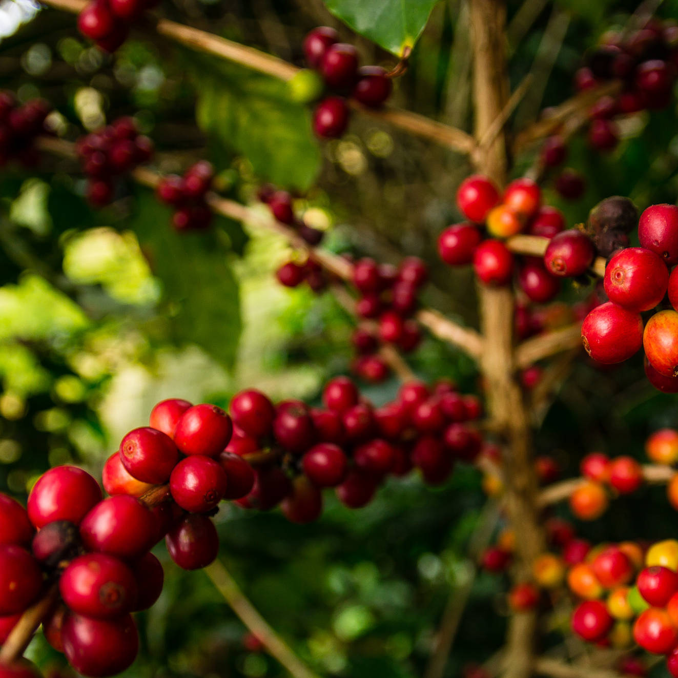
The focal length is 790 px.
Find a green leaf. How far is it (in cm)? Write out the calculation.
Location: (193, 281)
Edge pixels: (151, 197), (234, 364)
Size in pixels = √((234 - 151)² + (364 - 197)²) = 186 px
Real size ≈ 8.7 cm
Distance = focal length × real size / size in pixels = 790 × 8.7 / 186 = 37.0 cm
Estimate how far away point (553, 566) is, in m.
0.300
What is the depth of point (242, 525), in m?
0.384
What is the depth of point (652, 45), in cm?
27.4
